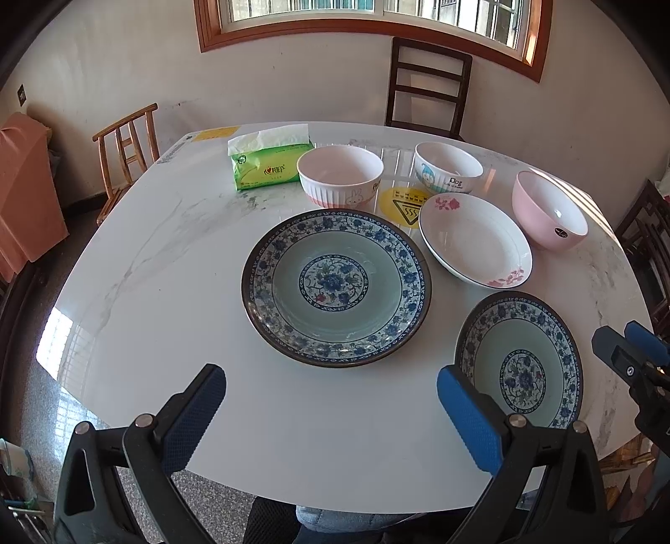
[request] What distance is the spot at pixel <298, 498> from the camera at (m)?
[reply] Roughly 0.164 m
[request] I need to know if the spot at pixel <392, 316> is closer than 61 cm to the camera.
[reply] Yes
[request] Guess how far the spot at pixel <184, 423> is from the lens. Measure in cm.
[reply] Roughly 6.8 cm
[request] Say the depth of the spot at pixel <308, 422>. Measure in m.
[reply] Roughly 0.203 m
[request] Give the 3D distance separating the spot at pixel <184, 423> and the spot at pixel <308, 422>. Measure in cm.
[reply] Roughly 15.6 cm
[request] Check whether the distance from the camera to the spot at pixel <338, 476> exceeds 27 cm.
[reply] No
